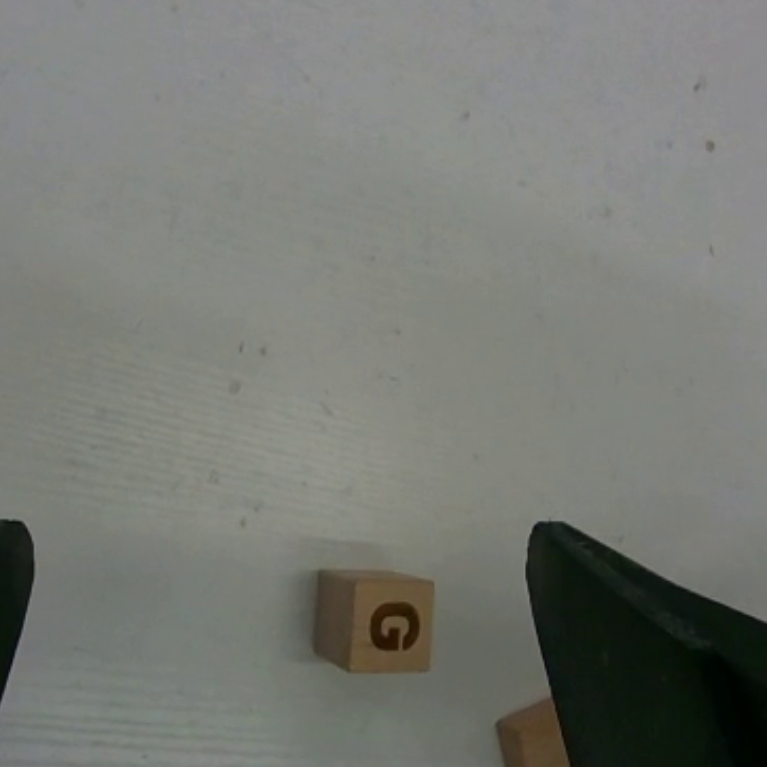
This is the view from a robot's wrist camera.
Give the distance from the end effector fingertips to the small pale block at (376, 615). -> 4.9 inches
